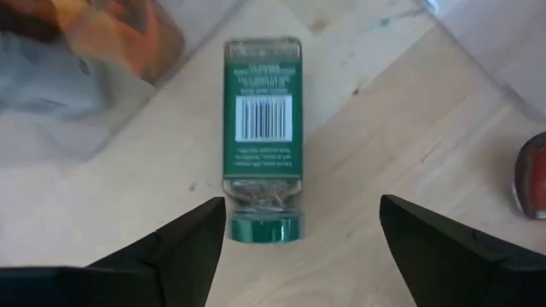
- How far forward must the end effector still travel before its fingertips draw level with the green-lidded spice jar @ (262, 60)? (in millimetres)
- 45 millimetres.
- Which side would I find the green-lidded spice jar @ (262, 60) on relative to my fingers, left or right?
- Left.
